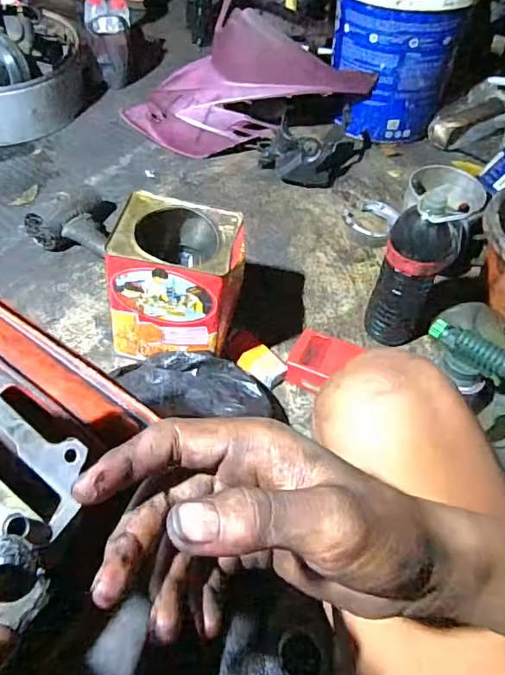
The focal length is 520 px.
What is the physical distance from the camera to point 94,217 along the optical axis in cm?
98.0

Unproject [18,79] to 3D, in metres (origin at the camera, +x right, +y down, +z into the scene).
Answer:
(-0.535, -0.592, 1.081)

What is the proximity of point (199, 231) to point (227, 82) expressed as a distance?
1.715ft

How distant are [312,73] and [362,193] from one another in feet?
0.935

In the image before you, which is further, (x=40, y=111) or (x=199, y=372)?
(x=40, y=111)

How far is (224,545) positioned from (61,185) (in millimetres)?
1102

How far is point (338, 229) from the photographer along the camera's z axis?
41.74 inches

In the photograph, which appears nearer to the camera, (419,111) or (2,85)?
(2,85)

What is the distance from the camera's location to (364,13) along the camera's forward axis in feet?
3.392

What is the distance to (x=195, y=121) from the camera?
1.151 meters

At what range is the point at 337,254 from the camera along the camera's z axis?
3.361ft

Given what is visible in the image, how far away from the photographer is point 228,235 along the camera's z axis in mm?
724

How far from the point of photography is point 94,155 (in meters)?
1.176

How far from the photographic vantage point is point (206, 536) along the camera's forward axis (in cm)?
18.1

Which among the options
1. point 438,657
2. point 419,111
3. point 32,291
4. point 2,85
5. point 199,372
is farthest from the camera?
point 419,111

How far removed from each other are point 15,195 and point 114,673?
941 mm

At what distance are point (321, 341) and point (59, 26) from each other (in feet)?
3.591

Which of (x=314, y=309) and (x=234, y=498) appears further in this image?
(x=314, y=309)

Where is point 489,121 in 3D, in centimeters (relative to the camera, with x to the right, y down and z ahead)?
(55.2, -51.5, 121.8)

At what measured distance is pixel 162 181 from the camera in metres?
1.139

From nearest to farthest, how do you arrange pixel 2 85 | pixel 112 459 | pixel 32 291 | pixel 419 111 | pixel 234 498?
pixel 234 498
pixel 112 459
pixel 32 291
pixel 2 85
pixel 419 111

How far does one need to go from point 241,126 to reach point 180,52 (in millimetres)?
522

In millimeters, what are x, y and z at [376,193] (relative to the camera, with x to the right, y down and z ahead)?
(268, -324, 1137)
